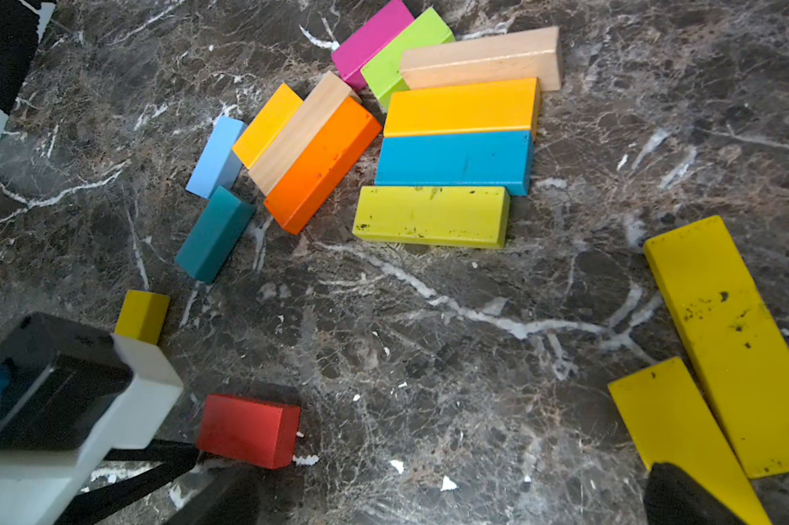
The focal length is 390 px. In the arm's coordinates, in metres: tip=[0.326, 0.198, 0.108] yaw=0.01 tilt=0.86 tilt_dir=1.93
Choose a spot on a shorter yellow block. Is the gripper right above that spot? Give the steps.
Shorter yellow block: at (145, 307)
Where the gripper would land: (525, 446)
Error right in the image ≈ -0.262 m
Error up in the image ≈ 0.077 m
Image right, in the arm's axes = (cos(yaw), sin(yaw)) = (cos(0.01), sin(0.01)) = (1.000, 0.010)
Image up, in the arm's axes = (-sin(yaw), cos(yaw)) = (-0.010, 1.000)
Move = error right * image right + error up * image up = -0.262 * (1.000, 0.010) + 0.077 * (-0.010, 1.000) = (-0.263, 0.074) m
Goal = tip + move = (0.326, 0.198) + (-0.263, 0.074) = (0.063, 0.272) m
Length of the move = sqrt((-0.263)^2 + 0.074^2) = 0.273 m
Lined up (within 0.02 m)? 0.273 >= 0.02, so no
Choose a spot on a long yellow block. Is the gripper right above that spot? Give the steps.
Long yellow block: at (751, 379)
Where the gripper would land: (525, 446)
Error right in the image ≈ 0.088 m
Error up in the image ≈ 0.026 m
Image right, in the arm's axes = (cos(yaw), sin(yaw)) = (cos(0.01), sin(0.01)) = (1.000, 0.010)
Image up, in the arm's axes = (-sin(yaw), cos(yaw)) = (-0.010, 1.000)
Move = error right * image right + error up * image up = 0.088 * (1.000, 0.010) + 0.026 * (-0.010, 1.000) = (0.088, 0.027) m
Goal = tip + move = (0.326, 0.198) + (0.088, 0.027) = (0.414, 0.225) m
Length of the move = sqrt(0.088^2 + 0.027^2) = 0.092 m
Lined up (within 0.02 m)? 0.092 >= 0.02, so no
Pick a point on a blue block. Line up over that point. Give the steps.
Blue block: at (465, 158)
Where the gripper would land: (525, 446)
Error right in the image ≈ -0.021 m
Error up in the image ≈ 0.136 m
Image right, in the arm's axes = (cos(yaw), sin(yaw)) = (cos(0.01), sin(0.01)) = (1.000, 0.010)
Image up, in the arm's axes = (-sin(yaw), cos(yaw)) = (-0.010, 1.000)
Move = error right * image right + error up * image up = -0.021 * (1.000, 0.010) + 0.136 * (-0.010, 1.000) = (-0.022, 0.136) m
Goal = tip + move = (0.326, 0.198) + (-0.022, 0.136) = (0.304, 0.334) m
Length of the move = sqrt((-0.022)^2 + 0.136^2) = 0.138 m
Lined up already (within 0.02 m)? 0.138 >= 0.02, so no
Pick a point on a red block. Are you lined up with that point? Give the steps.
Red block: at (249, 430)
Where the gripper would land: (525, 446)
Error right in the image ≈ -0.152 m
Error up in the image ≈ 0.004 m
Image right, in the arm's axes = (cos(yaw), sin(yaw)) = (cos(0.01), sin(0.01)) = (1.000, 0.010)
Image up, in the arm's axes = (-sin(yaw), cos(yaw)) = (-0.010, 1.000)
Move = error right * image right + error up * image up = -0.152 * (1.000, 0.010) + 0.004 * (-0.010, 1.000) = (-0.152, 0.002) m
Goal = tip + move = (0.326, 0.198) + (-0.152, 0.002) = (0.174, 0.200) m
Length of the move = sqrt((-0.152)^2 + 0.002^2) = 0.152 m
Lined up (within 0.02 m)? 0.152 >= 0.02, so no
